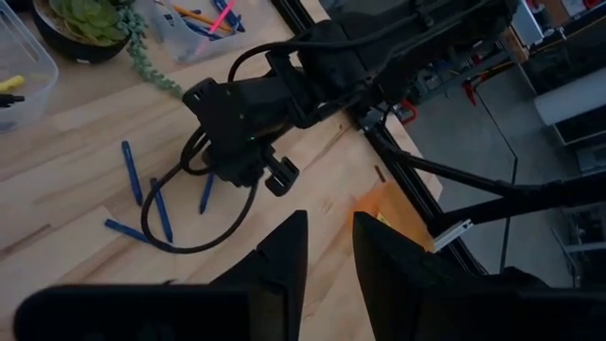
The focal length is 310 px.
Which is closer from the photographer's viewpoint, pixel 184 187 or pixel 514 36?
pixel 184 187

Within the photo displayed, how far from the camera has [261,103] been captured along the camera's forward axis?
0.28m

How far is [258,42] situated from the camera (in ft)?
2.07

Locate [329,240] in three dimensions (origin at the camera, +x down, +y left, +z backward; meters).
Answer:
(0.124, -0.045, -0.569)

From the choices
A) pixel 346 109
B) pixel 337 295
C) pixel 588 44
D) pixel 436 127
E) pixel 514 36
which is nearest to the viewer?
pixel 337 295

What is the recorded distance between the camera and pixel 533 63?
16.860 ft

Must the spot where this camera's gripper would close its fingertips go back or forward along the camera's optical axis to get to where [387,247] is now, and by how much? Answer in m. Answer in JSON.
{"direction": "back", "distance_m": 0.034}

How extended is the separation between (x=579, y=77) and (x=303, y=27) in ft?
20.29

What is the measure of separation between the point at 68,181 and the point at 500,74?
6367 mm

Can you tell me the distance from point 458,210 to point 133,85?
71.9 centimetres

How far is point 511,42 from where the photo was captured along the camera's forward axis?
5.975 feet

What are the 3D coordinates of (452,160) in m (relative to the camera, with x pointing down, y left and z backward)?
(-0.130, -1.505, -3.123)

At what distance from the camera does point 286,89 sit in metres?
0.31

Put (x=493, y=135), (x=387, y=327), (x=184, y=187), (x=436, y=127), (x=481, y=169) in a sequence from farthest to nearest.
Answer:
(x=493, y=135)
(x=481, y=169)
(x=436, y=127)
(x=184, y=187)
(x=387, y=327)

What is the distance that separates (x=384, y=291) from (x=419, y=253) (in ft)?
0.04

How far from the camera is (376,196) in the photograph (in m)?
0.64

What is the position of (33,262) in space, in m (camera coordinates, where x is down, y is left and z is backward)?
(0.091, 0.275, -0.307)

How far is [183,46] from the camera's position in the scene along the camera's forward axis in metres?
0.47

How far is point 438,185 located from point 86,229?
2.804ft

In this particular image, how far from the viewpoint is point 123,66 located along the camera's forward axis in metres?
0.43

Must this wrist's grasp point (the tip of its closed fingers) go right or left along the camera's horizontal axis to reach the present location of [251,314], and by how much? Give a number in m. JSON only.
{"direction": "left", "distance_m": 0.016}

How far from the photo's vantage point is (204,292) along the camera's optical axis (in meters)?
0.04

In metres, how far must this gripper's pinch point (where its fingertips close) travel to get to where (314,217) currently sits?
0.46

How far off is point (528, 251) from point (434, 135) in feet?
6.19

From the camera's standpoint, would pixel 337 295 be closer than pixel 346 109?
Yes

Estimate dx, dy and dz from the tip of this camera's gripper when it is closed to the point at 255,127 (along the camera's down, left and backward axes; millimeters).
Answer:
(-62, 56, -175)
